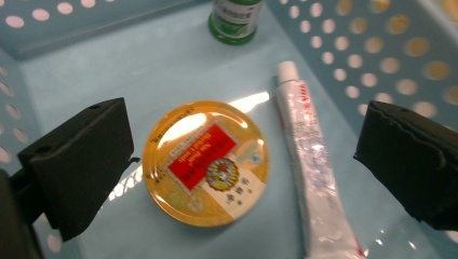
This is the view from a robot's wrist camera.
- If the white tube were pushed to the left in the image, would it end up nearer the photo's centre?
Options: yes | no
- yes
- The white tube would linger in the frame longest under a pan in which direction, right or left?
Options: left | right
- right
